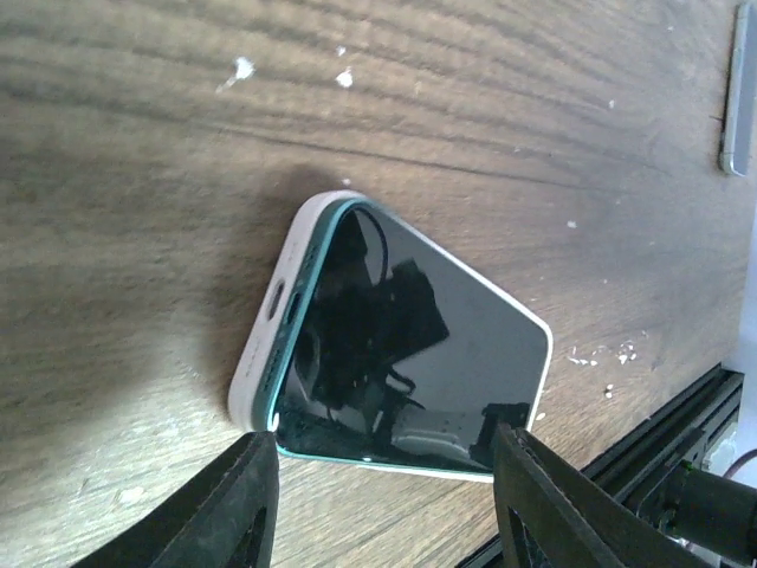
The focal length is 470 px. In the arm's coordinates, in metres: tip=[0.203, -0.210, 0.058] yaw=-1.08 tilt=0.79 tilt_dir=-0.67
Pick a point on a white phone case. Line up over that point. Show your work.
White phone case: at (270, 322)
Where the gripper would land: (300, 410)
Offset right in the image ≈ -0.002 m
Offset up in the image ≈ 0.022 m
Image right, in the arm's axes = (cos(yaw), sin(yaw)) = (cos(-1.08), sin(-1.08)) = (0.471, -0.882)
Image up, in the arm's axes = (-sin(yaw), cos(yaw)) = (0.882, 0.471)
Move = offset right * image right + offset up * image up = -0.002 * (0.471, -0.882) + 0.022 * (0.882, 0.471) = (0.018, 0.012) m
Goal = tip + move = (0.203, -0.210) + (0.018, 0.012) = (0.221, -0.198) m
Length of the move = sqrt(0.018^2 + 0.012^2) = 0.022 m
Lined up already (within 0.02 m)? 0.022 >= 0.02, so no
